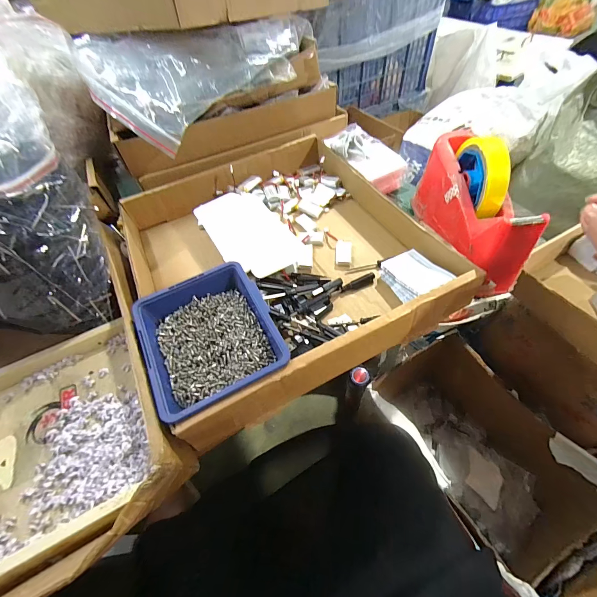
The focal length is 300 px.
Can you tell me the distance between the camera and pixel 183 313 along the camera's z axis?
335 millimetres

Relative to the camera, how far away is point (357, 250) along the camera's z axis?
0.424m

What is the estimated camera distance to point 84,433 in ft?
0.971

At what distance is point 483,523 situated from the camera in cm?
74.7

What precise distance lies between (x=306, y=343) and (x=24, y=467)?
0.293 m

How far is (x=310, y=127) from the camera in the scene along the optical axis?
531mm

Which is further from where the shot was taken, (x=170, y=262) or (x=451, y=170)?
(x=170, y=262)

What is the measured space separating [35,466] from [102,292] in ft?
0.588

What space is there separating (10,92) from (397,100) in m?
1.567

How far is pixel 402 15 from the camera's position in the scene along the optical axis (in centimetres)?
116.9

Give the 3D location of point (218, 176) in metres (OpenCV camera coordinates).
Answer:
(-0.131, -0.199, 0.493)

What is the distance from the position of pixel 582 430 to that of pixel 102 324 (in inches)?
34.10

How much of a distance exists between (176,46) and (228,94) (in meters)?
0.095

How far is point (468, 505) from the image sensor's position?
75.6cm

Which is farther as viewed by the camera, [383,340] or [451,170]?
[451,170]

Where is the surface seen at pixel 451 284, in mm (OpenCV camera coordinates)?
(160, -14, 316)

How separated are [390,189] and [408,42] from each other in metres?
1.222

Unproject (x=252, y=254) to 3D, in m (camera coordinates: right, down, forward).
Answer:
(-0.061, -0.058, 0.403)

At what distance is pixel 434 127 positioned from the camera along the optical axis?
1052mm

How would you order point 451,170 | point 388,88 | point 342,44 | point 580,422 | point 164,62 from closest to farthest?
point 451,170
point 164,62
point 580,422
point 342,44
point 388,88

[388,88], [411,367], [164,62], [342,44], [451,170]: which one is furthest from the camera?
[388,88]

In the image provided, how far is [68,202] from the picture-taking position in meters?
0.322

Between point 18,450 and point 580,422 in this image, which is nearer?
point 18,450
